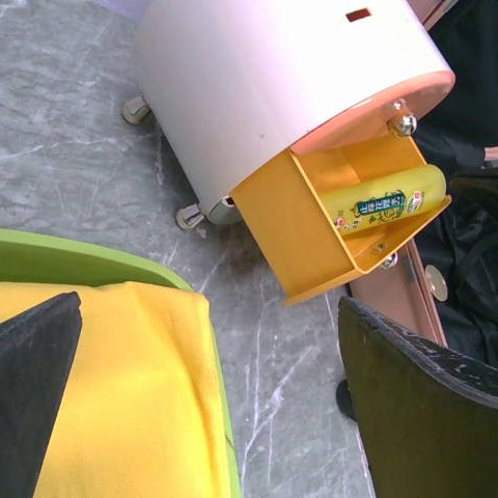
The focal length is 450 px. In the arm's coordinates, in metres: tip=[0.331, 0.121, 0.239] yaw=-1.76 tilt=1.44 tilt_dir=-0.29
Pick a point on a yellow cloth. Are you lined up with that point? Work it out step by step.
Yellow cloth: pixel (139, 440)
Going straight down, the gripper lands at: (30, 407)
Offset right in the image ≈ 0.049 m
Offset up in the image ≈ -0.025 m
Image right, in the arm's axes = (cos(yaw), sin(yaw)) = (cos(-1.76), sin(-1.76)) = (-0.188, -0.982)
Image up, in the arm's axes = (-sin(yaw), cos(yaw)) = (0.982, -0.188)
Move = offset right × image right + offset up × image up = 0.049 × (-0.188, -0.982) + (-0.025) × (0.982, -0.188) = (-0.034, -0.043) m
Target = tip + move = (0.331, 0.121) + (-0.034, -0.043) = (0.297, 0.078) m
Distance to move = √((-0.034)² + (-0.043)²) = 0.055 m
Lined up (within 0.02 m)? 0.055 ≥ 0.02, so no
